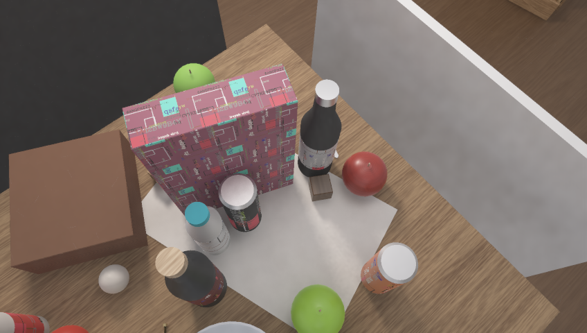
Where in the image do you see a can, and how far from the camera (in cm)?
[241, 202], 55.6 cm

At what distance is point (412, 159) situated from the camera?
1.031 m

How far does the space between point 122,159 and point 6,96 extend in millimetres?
368

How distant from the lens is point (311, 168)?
2.214 ft

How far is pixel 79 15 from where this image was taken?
79.2 centimetres

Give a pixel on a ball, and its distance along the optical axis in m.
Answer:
[113, 279], 0.605 m

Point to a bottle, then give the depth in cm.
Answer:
(320, 131), 57.1 cm

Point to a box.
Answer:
(218,136)

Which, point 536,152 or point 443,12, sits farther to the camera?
point 443,12

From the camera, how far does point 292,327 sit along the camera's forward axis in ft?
2.044

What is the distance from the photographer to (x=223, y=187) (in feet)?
1.849

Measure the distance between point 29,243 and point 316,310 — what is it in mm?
421

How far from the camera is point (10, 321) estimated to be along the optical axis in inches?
20.93

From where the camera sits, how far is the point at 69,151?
0.648 meters

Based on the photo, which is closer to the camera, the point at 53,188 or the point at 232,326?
the point at 232,326

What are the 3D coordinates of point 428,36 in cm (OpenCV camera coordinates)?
(23.8, -23.0, 72.8)

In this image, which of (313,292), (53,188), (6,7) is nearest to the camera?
(313,292)

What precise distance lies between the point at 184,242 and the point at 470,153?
0.580 m

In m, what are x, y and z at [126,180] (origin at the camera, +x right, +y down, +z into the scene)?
(-0.258, 0.021, 0.635)

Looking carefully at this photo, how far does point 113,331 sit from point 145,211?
7.31 inches

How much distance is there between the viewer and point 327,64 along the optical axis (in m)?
1.080
